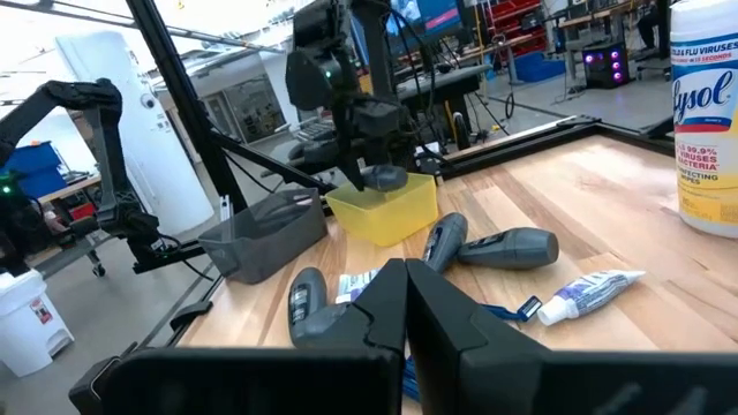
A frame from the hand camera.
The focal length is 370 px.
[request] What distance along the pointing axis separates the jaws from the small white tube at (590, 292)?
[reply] approx. 7.0 in
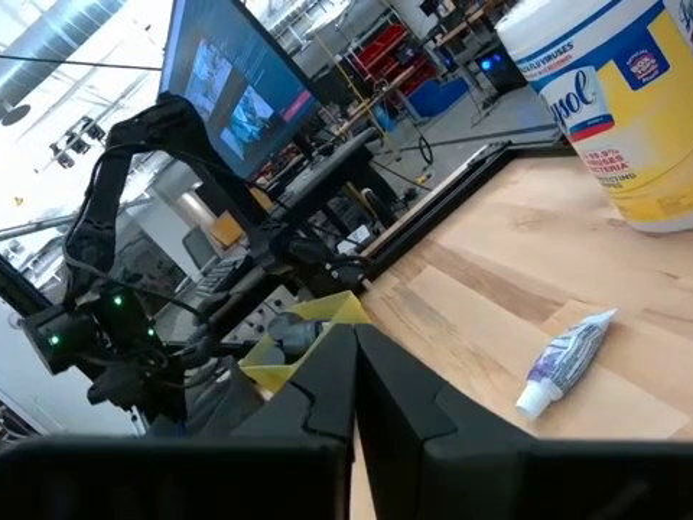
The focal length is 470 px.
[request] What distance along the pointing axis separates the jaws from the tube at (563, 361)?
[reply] approx. 7.2 in
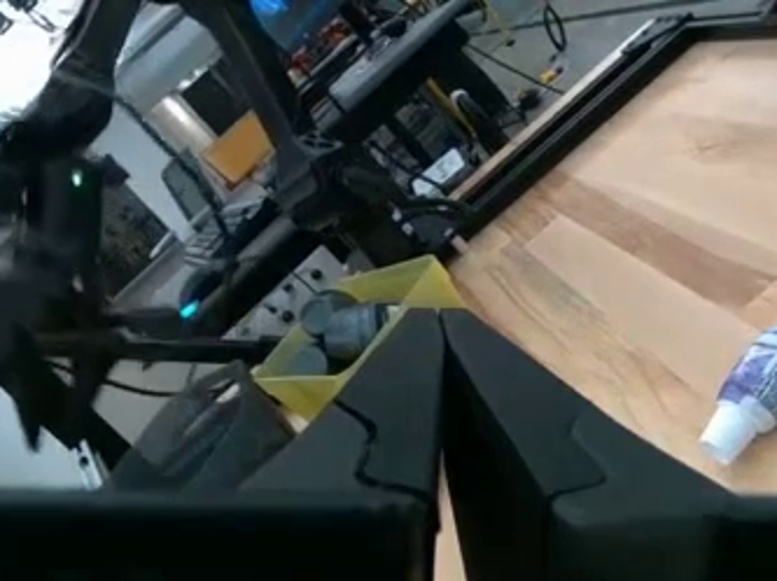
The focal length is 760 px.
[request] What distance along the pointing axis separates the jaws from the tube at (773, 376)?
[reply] approx. 7.1 in
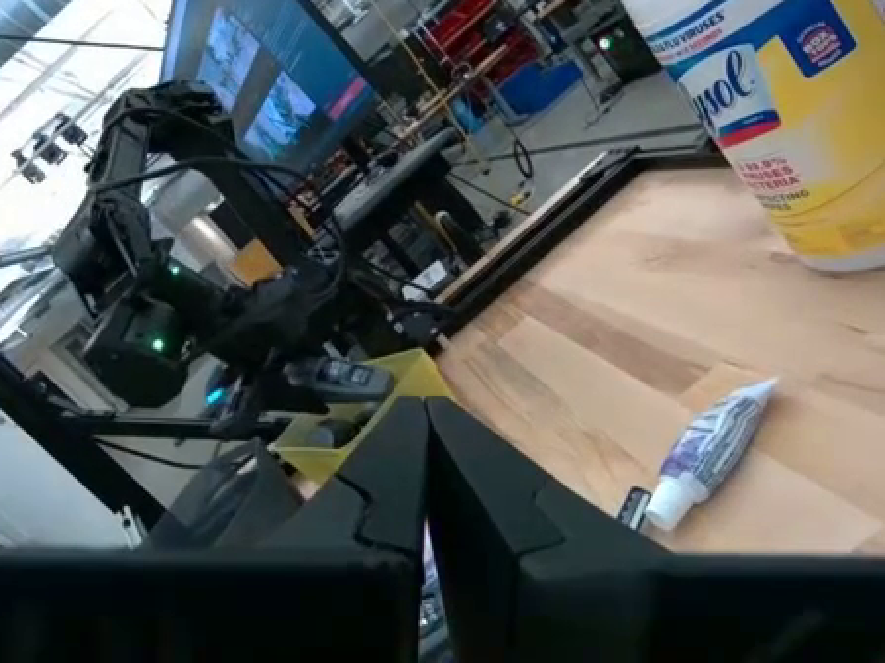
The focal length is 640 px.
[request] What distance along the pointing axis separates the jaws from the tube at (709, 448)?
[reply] approx. 7.2 in
